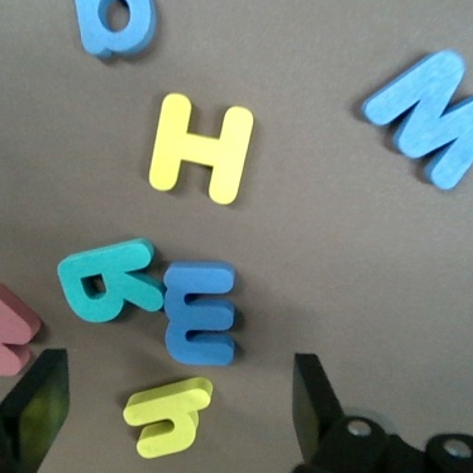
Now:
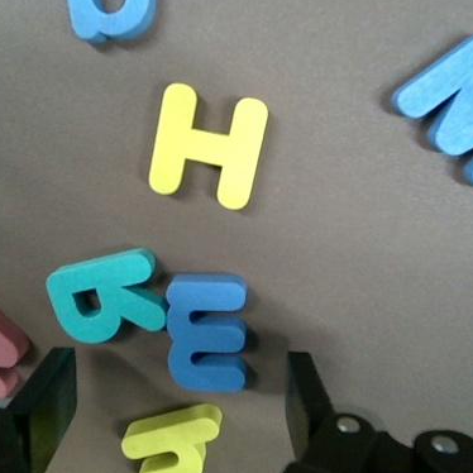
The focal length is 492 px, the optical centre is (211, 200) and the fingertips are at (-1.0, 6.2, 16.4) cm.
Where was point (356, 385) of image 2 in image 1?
[331, 360]
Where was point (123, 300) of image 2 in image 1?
[125, 284]
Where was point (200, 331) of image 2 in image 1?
[194, 312]
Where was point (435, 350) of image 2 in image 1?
[401, 329]
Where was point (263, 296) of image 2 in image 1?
[249, 281]
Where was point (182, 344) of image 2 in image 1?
[178, 323]
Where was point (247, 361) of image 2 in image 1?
[235, 338]
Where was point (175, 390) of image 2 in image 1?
[171, 363]
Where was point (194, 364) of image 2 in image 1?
[188, 341]
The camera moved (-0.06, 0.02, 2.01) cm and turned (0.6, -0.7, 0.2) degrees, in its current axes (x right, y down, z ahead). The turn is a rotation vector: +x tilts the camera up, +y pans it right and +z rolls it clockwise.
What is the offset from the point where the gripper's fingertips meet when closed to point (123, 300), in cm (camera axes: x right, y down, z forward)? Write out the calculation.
Same point in image 1: (125, 284)
Lens distortion: small
Without the rotation = (125, 284) rotated by (-0.6, 0.7, -0.2) degrees = (131, 289)
Disparity in y = 289 - 300 = -11 px
Pixels from centre = 289 - 200 = 89 px
Depth = (focal length * move down - pixels from centre * move ahead) / disparity = (492 * 0.02 - 89 * 2.01) / (-11) = (9.84 - 178.89) / (-11) = -169.05 / (-11) = 15.4 cm
Right of the camera = (x - centre x) * depth / focal length = (123 - 211) * 15.4 / 492 = -2.8 cm
Down from the camera = (y - centre y) * depth / focal length = (300 - 200) * 15.4 / 492 = 3.1 cm
From the fingertips = (right, down, depth) - fingertips = (-2.8, 3.1, 15.4) - (-1.0, 6.2, 16.4) = (-1.8, -3.1, -1.0) cm
Between the fingers? no
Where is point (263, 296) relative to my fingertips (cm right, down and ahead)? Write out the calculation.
Same point in image 1: (249, 281)
Lens distortion: small
Without the rotation = (249, 281) rotated by (-0.6, 0.7, -0.2) degrees = (255, 286)
Disparity in y = 286 - 296 = -10 px
Pixels from centre = 286 - 200 = 86 px
Depth = (focal length * move down - pixels from centre * move ahead) / disparity = (492 * 0.02 - 86 * 2.01) / (-10) = (9.84 - 172.86) / (-10) = -163.02 / (-10) = 16.3 cm
Right of the camera = (x - centre x) * depth / focal length = (263 - 211) * 16.3 / 492 = 1.7 cm
Down from the camera = (y - centre y) * depth / focal length = (296 - 200) * 16.3 / 492 = 3.2 cm
From the fingertips = (right, down, depth) - fingertips = (1.7, 3.2, 16.3) - (-1.0, 6.2, 16.4) = (2.7, -3.0, -0.1) cm
Between the fingers? no
